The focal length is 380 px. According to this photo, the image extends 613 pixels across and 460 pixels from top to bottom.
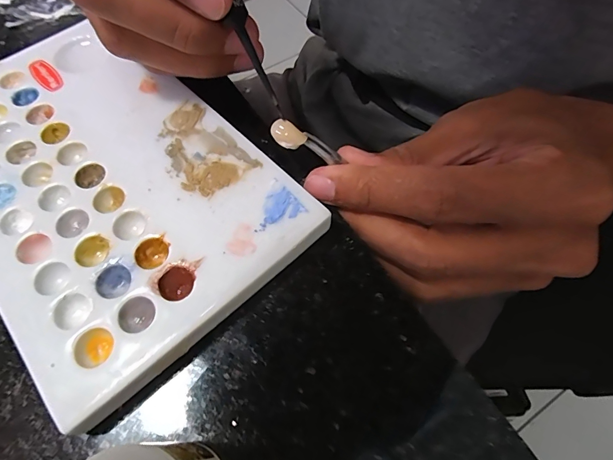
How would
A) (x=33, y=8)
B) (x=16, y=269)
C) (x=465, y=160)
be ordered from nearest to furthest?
(x=16, y=269)
(x=465, y=160)
(x=33, y=8)

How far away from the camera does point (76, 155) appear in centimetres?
14.0

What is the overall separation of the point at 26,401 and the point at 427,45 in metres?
0.28

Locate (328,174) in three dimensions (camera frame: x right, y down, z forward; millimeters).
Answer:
(7, -19, 131)

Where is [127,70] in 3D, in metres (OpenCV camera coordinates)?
(-0.076, -0.068, 0.157)

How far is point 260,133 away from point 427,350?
0.10 meters

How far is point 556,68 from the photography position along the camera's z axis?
0.22 metres

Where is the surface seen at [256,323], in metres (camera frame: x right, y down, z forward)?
(-0.016, 0.029, 0.119)

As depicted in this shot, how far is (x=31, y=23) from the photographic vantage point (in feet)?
0.62

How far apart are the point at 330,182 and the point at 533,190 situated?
6.4 centimetres

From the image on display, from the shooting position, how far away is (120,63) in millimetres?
159

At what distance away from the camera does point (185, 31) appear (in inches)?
4.36

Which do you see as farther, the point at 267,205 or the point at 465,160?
the point at 465,160

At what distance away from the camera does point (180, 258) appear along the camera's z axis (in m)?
0.12

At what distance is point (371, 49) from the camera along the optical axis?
29.2cm

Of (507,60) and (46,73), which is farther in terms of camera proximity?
(507,60)

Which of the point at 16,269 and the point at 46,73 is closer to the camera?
the point at 16,269

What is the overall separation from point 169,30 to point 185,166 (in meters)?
0.04

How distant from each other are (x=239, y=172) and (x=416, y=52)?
193 millimetres

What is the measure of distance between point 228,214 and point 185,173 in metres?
0.02

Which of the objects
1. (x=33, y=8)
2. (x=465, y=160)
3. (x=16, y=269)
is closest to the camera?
(x=16, y=269)

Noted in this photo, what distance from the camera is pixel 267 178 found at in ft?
0.43

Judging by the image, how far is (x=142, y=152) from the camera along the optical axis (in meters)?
0.14
